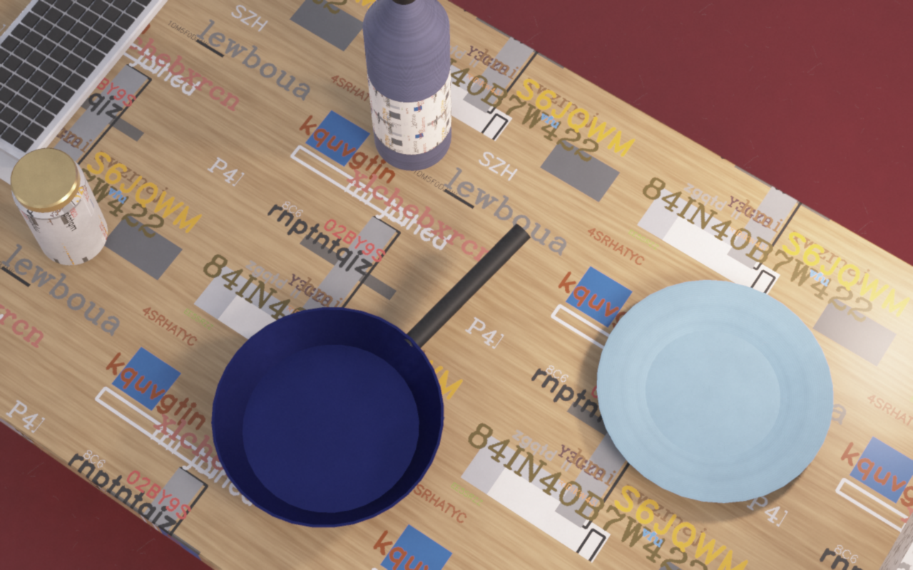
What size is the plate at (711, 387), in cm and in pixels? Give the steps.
Real span ≈ 24.8 cm
Edges: (631, 307), (798, 474)
Apparent span = √((798 − 631)² + (474 − 307)²) = 236 px
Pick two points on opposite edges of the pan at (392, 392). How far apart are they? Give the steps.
Real span ≈ 19.3 cm
Edges: (359, 310), (425, 474)
Apparent span = √((425 − 359)² + (474 − 310)²) = 177 px
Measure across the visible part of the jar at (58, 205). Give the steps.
Real span ≈ 7.3 cm
Edges: (26, 222), (90, 190)
Apparent span = √((90 − 26)² + (222 − 190)²) = 72 px
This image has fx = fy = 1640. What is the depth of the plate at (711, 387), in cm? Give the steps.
Depth = focal length × real span / apparent span = 1640 × 24.8 / 236 = 172.3 cm
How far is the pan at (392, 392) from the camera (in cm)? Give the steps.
Depth = focal length × real span / apparent span = 1640 × 19.3 / 177 = 178.8 cm
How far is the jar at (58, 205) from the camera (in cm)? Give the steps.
Depth = focal length × real span / apparent span = 1640 × 7.3 / 72 = 166.3 cm
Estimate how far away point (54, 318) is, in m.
1.784
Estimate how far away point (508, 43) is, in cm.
191.9
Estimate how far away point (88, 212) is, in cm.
173.7
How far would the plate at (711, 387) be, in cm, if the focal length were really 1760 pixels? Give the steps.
Depth = focal length × real span / apparent span = 1760 × 24.8 / 236 = 184.9 cm
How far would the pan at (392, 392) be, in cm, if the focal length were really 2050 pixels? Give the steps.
Depth = focal length × real span / apparent span = 2050 × 19.3 / 177 = 223.5 cm
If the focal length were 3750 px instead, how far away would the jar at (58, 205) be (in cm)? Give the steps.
Depth = focal length × real span / apparent span = 3750 × 7.3 / 72 = 380.2 cm
